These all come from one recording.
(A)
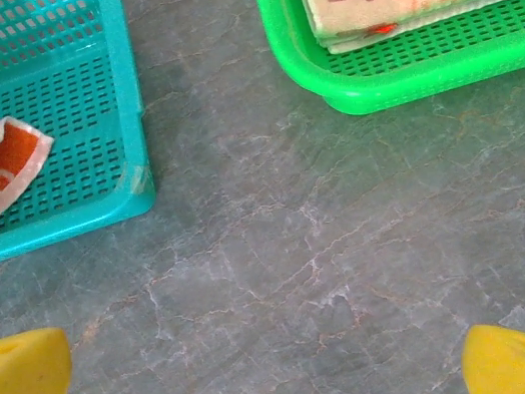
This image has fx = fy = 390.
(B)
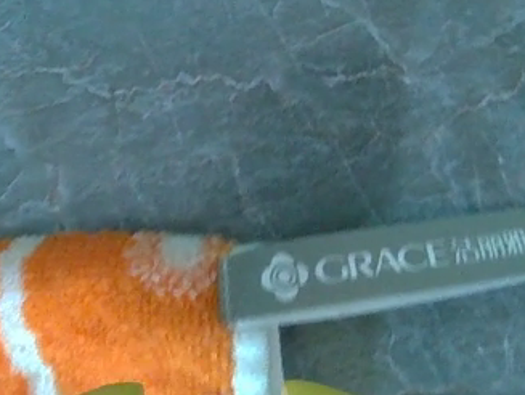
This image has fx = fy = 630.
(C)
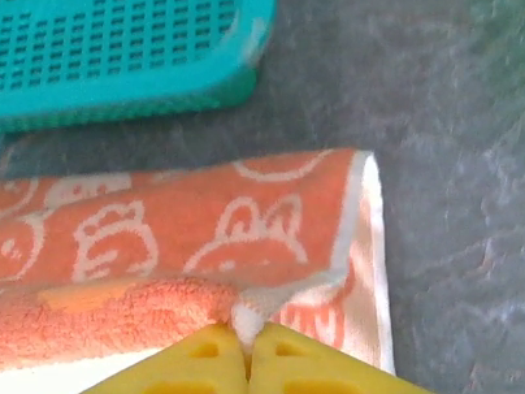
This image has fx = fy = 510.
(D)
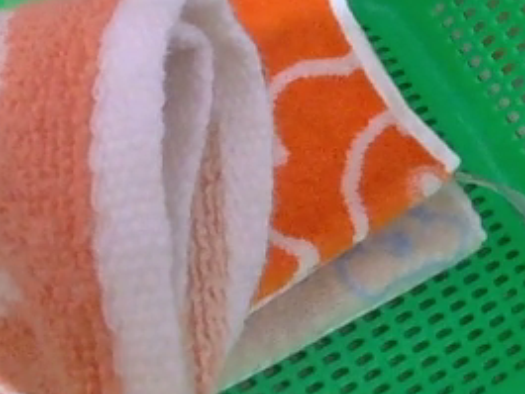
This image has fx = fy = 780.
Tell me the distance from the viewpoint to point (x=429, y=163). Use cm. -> 29.9 centimetres
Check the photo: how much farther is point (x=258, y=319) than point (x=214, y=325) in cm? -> 20.6 centimetres
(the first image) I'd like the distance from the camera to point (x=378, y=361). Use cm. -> 28.4 centimetres
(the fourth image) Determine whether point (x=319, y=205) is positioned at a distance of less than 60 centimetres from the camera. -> Yep
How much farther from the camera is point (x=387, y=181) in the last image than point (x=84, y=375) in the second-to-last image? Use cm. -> 17.8 centimetres
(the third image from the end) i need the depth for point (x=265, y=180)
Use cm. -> 12.3 centimetres
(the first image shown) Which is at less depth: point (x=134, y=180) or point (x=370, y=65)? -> Point (x=134, y=180)
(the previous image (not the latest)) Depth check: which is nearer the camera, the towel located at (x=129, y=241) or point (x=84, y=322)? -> Point (x=84, y=322)
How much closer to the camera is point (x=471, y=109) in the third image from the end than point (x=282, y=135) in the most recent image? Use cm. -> 17.9 centimetres
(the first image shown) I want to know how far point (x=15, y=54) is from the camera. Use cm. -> 39.5 centimetres
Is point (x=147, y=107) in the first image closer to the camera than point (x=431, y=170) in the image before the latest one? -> Nope
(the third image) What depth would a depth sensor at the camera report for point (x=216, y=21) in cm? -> 30.6 centimetres
